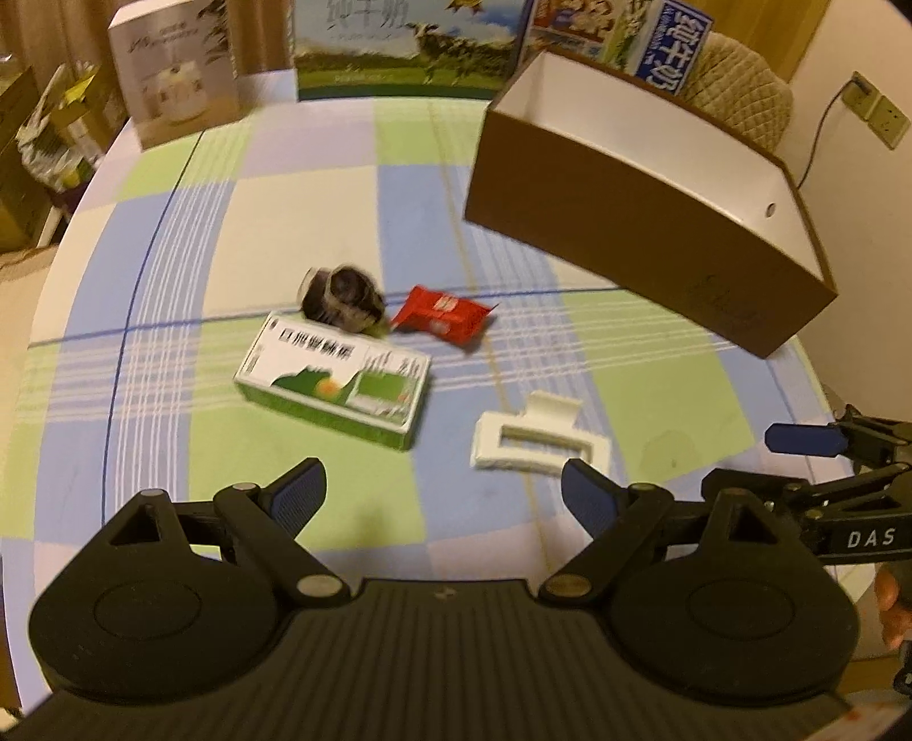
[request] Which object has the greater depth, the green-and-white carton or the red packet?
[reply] red packet
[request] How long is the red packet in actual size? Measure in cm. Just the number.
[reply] 6.1
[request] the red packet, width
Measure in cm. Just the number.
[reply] 3.3
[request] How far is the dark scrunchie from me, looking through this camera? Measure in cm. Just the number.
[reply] 26.6
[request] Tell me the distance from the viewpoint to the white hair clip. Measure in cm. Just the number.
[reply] 26.8
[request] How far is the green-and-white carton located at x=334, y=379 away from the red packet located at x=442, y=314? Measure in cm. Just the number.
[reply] 8.8
